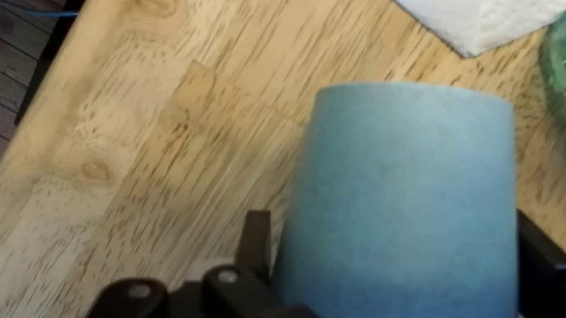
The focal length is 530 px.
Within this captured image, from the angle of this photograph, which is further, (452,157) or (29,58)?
(29,58)

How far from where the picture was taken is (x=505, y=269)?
13.2 cm

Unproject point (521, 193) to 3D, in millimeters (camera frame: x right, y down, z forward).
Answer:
(96, 14, 211)

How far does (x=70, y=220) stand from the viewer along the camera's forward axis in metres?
0.201

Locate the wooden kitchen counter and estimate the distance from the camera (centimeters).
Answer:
(131, 103), 19.7 centimeters

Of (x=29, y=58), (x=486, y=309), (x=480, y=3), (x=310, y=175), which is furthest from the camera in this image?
(x=29, y=58)

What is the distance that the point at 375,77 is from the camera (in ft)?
0.659

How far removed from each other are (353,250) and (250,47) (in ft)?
0.319

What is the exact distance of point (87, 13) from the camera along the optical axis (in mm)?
193

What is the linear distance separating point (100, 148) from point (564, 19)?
0.177 m

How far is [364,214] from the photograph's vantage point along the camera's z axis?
0.433 feet

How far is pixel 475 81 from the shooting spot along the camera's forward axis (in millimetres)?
204

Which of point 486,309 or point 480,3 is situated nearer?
point 486,309

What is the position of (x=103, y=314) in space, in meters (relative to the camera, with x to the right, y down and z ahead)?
(-0.036, 0.031, 0.104)

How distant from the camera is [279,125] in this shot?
0.201 metres

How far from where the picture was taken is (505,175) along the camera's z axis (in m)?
0.141

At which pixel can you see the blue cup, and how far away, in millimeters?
(409,175), 132 millimeters

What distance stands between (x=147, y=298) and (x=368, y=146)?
0.216 feet
